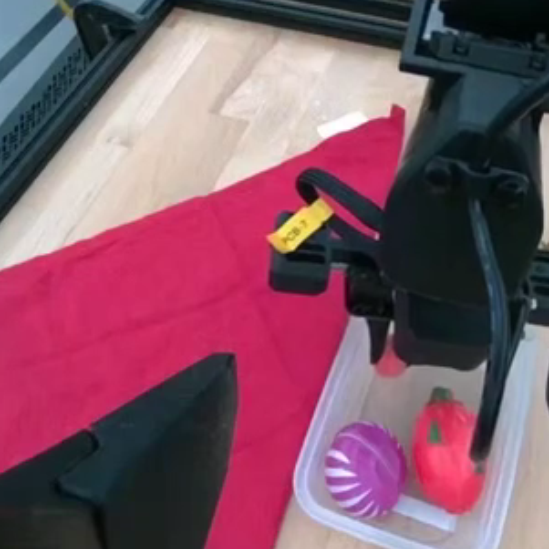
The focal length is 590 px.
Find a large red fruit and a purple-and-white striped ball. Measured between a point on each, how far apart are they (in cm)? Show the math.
Large red fruit: pixel (451, 476), depth: about 34.7 cm
Purple-and-white striped ball: pixel (365, 467), depth: about 34.8 cm
Offset in the image plane: about 5.1 cm
Depth offset = 34.8 - 34.7 = 0.1 cm
Straight-line distance = sqrt(offset in the image plane^2 + depth offset^2) = sqrt(5.1^2 + 0.1^2) = 5.1 cm
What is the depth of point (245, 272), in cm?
47.7
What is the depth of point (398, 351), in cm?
29.5
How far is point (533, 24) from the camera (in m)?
0.237
